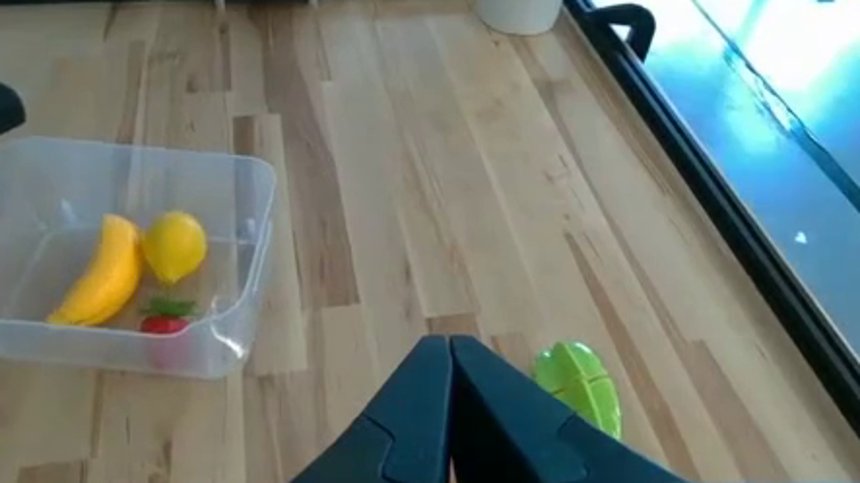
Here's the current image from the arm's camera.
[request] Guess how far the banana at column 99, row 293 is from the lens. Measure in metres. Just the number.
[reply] 0.422
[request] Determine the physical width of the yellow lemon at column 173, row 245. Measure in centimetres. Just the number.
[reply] 4.4
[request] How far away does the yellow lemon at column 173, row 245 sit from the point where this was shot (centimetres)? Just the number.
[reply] 44.2
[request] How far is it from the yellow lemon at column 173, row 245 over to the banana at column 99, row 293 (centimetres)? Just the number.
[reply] 5.8
